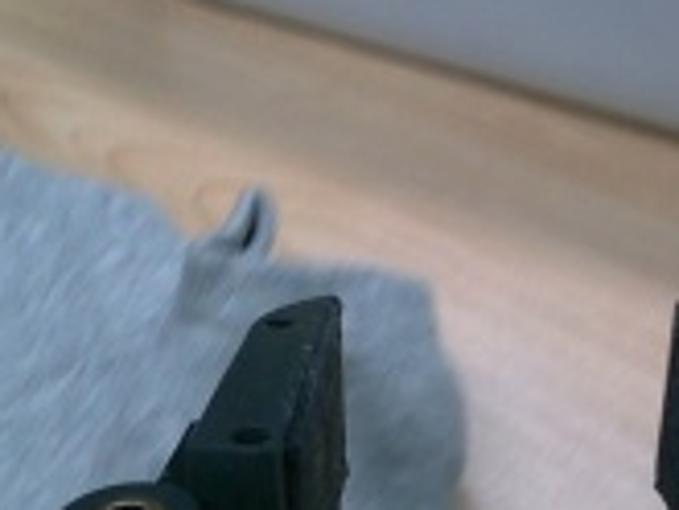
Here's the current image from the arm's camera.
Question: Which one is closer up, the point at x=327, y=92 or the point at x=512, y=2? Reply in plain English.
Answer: the point at x=512, y=2

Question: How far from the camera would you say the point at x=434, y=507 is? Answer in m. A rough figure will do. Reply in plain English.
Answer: The depth is 0.13 meters.

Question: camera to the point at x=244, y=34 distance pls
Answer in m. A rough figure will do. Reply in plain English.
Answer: Estimated at 0.25 meters.

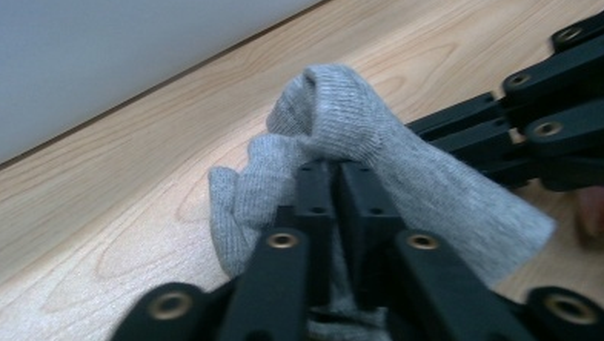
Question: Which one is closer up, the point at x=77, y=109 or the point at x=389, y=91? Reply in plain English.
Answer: the point at x=77, y=109

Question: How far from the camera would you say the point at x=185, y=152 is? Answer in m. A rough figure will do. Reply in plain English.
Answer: The depth is 0.13 meters.

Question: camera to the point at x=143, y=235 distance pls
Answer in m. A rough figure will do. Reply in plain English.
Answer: Estimated at 0.11 meters.

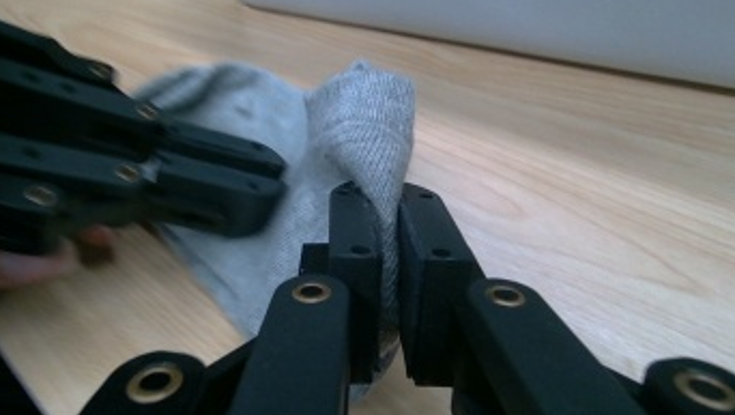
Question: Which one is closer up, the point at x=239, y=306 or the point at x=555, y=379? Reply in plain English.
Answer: the point at x=555, y=379

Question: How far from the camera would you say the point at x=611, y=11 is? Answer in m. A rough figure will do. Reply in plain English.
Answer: The depth is 0.16 meters.

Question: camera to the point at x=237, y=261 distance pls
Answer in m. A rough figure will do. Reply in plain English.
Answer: Estimated at 0.15 meters.

